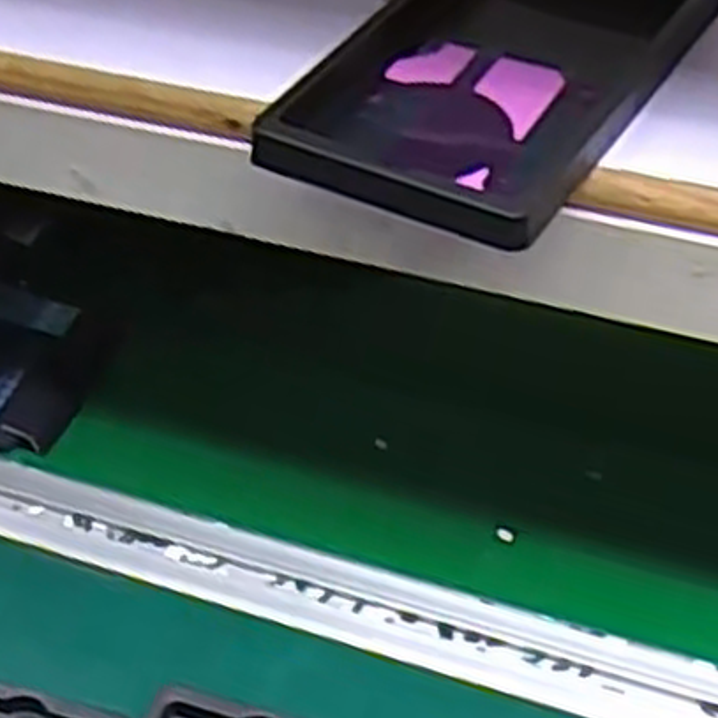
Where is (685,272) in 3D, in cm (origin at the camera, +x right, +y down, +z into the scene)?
(10.2, -2.7, 40.3)

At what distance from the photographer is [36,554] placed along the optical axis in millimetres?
595

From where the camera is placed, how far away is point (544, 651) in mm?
537

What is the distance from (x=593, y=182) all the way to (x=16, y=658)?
13.99 inches

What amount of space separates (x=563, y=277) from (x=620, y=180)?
0.041m

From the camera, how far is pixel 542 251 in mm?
421

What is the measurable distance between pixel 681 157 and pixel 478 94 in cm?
6.8

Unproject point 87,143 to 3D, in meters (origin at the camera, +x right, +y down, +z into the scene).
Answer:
(-0.099, -0.078, 0.466)

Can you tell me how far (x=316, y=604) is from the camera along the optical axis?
55.4 cm

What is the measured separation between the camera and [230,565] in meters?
0.573

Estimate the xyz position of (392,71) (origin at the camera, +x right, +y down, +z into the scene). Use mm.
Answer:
(11, -94, 425)

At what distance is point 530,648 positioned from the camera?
0.538 meters

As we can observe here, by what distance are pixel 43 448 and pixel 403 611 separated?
196mm

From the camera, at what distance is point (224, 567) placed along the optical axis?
573 millimetres

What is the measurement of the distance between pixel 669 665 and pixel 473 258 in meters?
0.216

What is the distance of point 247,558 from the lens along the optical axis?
0.575 m

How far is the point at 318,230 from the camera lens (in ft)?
1.443
